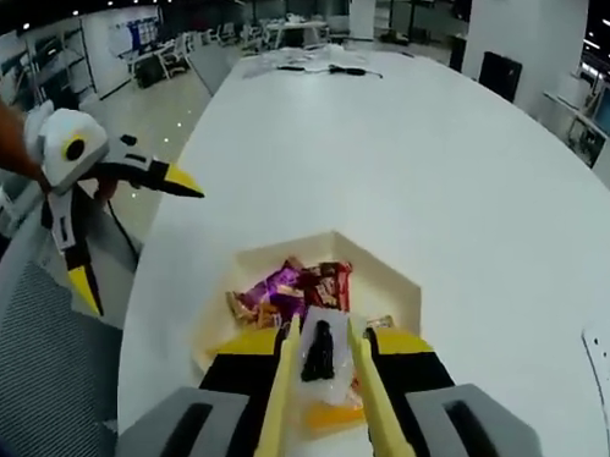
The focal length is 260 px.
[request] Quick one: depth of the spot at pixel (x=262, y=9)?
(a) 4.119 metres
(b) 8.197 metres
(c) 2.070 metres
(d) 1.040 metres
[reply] (a) 4.119 metres
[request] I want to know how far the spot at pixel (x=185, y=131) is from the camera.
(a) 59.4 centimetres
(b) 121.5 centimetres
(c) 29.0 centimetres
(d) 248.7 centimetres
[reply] (d) 248.7 centimetres
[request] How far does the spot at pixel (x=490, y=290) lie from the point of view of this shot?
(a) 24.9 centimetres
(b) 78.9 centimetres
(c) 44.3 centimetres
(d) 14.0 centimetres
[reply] (a) 24.9 centimetres
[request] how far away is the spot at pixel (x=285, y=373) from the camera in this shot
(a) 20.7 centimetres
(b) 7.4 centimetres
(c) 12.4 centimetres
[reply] (b) 7.4 centimetres
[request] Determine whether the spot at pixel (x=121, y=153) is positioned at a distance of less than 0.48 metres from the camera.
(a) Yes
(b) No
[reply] (a) Yes
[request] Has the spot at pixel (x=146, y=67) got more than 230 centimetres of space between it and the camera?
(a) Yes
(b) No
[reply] (a) Yes
